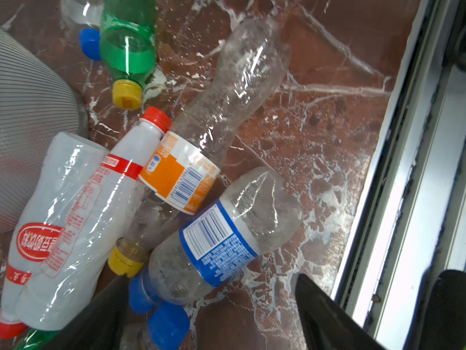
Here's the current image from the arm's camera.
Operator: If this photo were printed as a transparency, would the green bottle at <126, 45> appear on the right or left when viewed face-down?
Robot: Right.
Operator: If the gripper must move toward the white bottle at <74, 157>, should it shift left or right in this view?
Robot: Left.
